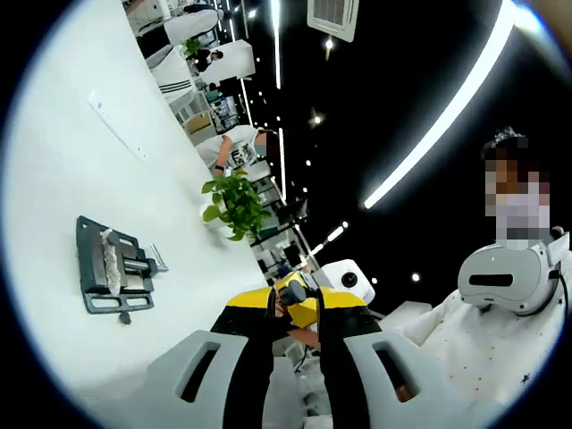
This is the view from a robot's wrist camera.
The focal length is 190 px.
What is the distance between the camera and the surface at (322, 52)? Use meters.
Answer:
It's roughly 2.494 m from the lens.
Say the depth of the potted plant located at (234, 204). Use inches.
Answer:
Depth: 30.6 in.
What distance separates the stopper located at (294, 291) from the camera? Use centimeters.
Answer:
Approximately 12.3 cm.
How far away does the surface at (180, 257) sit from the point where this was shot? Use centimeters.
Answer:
43.4 cm.
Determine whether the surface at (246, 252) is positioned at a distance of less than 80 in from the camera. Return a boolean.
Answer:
true
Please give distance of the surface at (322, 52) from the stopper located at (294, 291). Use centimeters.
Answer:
Around 374.0 cm, point to point.
